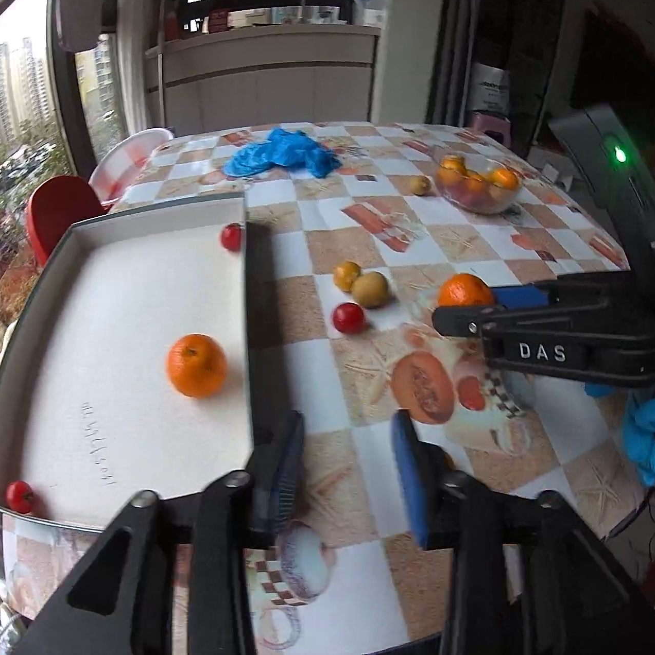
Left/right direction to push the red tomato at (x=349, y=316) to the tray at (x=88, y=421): left.
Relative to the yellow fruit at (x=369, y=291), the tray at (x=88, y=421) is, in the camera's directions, 18.5 cm to the left, 8.7 cm down and 6.8 cm back.
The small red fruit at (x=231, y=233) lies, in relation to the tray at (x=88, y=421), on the right side of it in the image.
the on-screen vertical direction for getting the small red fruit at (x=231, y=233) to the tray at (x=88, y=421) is down
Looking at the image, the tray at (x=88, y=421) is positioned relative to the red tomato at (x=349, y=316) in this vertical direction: down.
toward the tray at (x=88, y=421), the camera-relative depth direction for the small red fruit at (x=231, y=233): closer
